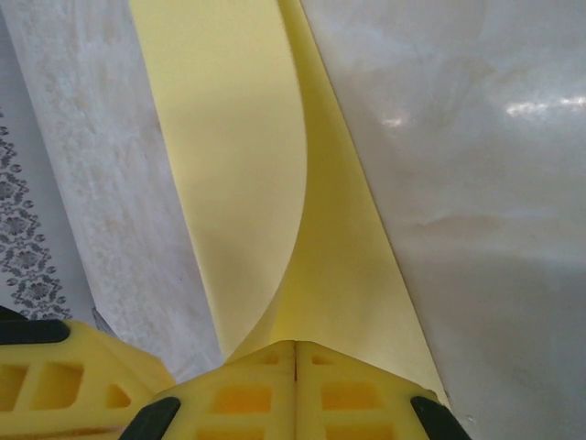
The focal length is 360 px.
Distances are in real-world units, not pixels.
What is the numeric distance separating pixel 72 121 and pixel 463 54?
0.384 meters

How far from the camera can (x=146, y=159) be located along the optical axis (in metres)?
0.224

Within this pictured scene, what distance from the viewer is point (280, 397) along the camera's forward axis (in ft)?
0.210

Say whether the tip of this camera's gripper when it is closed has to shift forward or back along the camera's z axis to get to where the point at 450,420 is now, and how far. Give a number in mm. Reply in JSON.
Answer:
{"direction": "back", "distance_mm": 36}

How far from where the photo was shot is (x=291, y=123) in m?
0.110

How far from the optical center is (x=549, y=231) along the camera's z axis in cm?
6.8

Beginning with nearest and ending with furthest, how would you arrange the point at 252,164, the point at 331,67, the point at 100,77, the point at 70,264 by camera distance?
the point at 331,67, the point at 252,164, the point at 100,77, the point at 70,264

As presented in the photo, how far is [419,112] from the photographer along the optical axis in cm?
8.1

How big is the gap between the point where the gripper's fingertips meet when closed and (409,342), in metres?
0.034

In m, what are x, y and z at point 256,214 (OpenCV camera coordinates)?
(-0.013, -0.003, 0.131)

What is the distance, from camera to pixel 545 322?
0.073 metres

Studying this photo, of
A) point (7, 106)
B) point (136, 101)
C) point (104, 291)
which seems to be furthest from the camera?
point (7, 106)

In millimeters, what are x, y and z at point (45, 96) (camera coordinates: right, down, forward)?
(-299, -153, 429)

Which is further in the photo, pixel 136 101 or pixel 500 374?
pixel 136 101

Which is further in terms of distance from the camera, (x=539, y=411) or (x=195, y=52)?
(x=195, y=52)

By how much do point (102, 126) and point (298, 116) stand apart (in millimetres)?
232

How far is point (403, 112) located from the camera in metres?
0.084

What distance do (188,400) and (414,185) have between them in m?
0.067

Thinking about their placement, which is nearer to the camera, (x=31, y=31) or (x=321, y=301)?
(x=321, y=301)

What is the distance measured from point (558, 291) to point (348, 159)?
0.057m

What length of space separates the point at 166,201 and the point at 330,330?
5.46 inches

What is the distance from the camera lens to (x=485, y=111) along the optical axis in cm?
7.1

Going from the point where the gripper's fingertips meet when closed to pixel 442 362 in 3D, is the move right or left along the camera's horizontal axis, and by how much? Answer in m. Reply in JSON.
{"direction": "right", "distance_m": 0.040}

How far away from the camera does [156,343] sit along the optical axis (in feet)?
1.147

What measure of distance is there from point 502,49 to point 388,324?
7.5 centimetres

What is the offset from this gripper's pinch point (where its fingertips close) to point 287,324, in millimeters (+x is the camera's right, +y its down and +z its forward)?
(-3, 5, 49)

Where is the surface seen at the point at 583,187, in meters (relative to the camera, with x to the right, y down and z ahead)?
(0.051, -0.006, 0.063)
